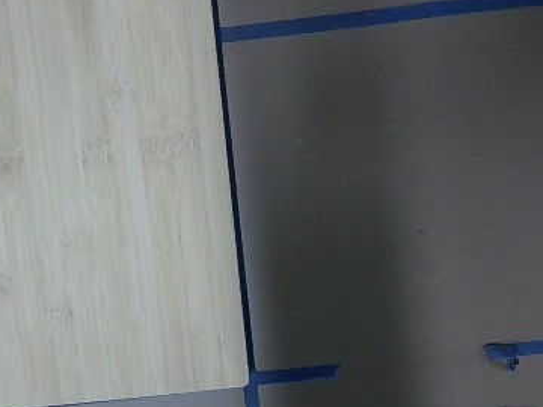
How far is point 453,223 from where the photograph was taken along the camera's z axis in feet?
1.59

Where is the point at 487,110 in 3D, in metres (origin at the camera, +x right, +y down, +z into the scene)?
(0.142, -0.061, 0.471)

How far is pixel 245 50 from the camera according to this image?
1.488 ft

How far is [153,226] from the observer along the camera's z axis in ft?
1.51

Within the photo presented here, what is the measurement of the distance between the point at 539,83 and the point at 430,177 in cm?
9.2

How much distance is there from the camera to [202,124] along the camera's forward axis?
0.45 m

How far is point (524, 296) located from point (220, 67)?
0.26 meters

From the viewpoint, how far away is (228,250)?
46.8 centimetres

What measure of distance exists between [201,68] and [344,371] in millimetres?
234

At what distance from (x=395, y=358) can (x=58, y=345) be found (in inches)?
9.22

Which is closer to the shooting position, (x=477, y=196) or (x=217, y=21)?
(x=217, y=21)

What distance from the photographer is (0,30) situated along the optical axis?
430 mm

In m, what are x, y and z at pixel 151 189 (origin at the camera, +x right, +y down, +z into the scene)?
(-0.079, -0.009, 0.455)

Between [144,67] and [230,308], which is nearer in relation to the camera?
[144,67]

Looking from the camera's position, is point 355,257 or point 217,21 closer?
point 217,21

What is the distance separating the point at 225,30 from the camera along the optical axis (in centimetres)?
45.0

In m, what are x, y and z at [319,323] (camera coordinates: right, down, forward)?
(0.033, 0.083, 0.494)

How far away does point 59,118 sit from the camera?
44.2cm

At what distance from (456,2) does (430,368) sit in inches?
9.88

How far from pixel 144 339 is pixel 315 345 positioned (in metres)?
0.12

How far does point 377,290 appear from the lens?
0.49m
